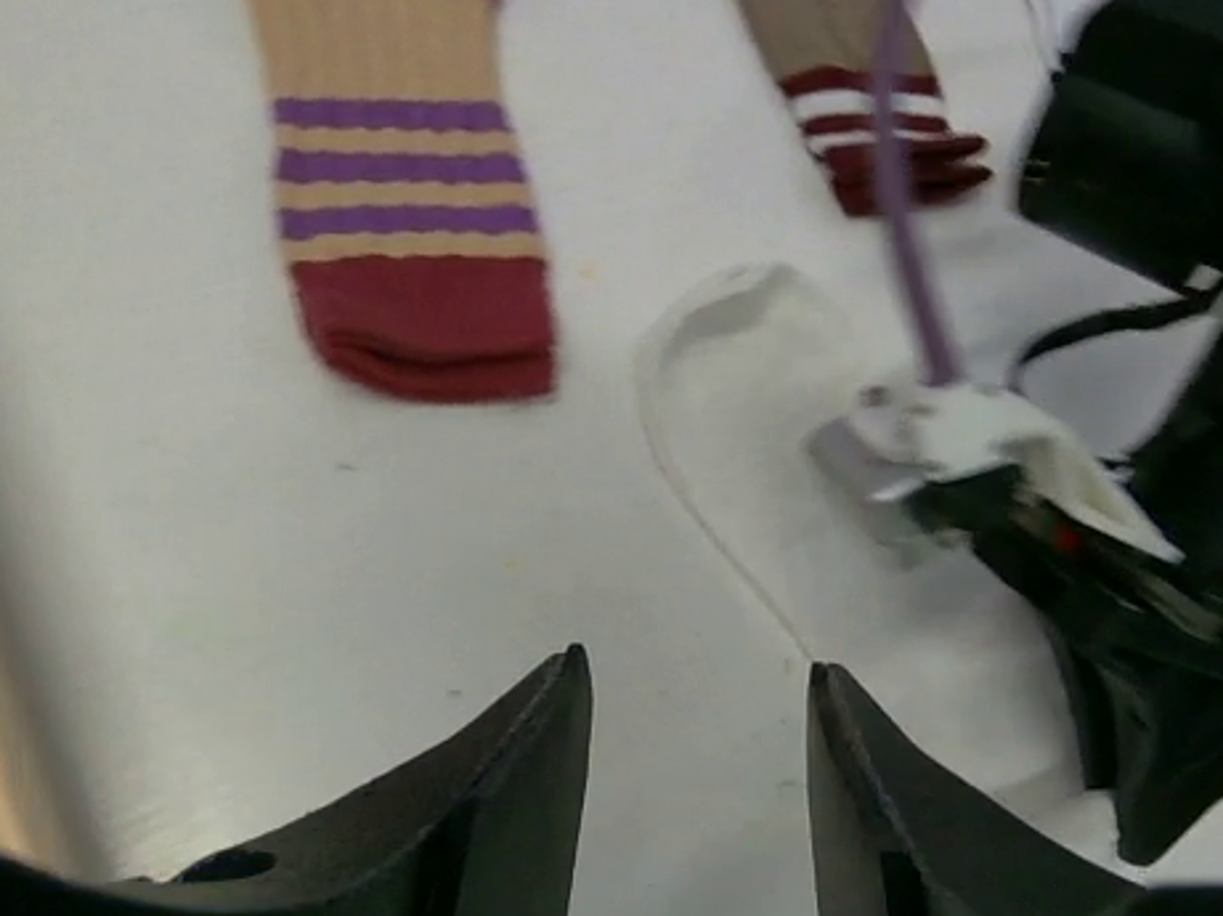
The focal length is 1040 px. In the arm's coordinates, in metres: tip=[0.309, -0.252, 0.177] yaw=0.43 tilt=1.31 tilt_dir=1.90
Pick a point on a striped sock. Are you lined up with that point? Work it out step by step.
Striped sock: pixel (396, 208)
Spot straight below the gripper: (510, 837)
Offset right in the image: about -0.059 m
Offset up in the image: about 0.188 m
Image right, in the arm's axes = (cos(yaw), sin(yaw)) = (cos(0.43), sin(0.43)) = (0.909, 0.417)
Image up, in the arm's axes = (-sin(yaw), cos(yaw)) = (-0.417, 0.909)
Move = offset right * image right + offset up * image up = -0.059 * (0.909, 0.417) + 0.188 * (-0.417, 0.909) = (-0.132, 0.146) m
New position = tip + move = (0.309, -0.252) + (-0.132, 0.146) = (0.177, -0.106) m
Distance to move = sqrt((-0.132)^2 + 0.146^2) = 0.197 m
Lined up (within 0.02 m)? 0.197 >= 0.02, so no
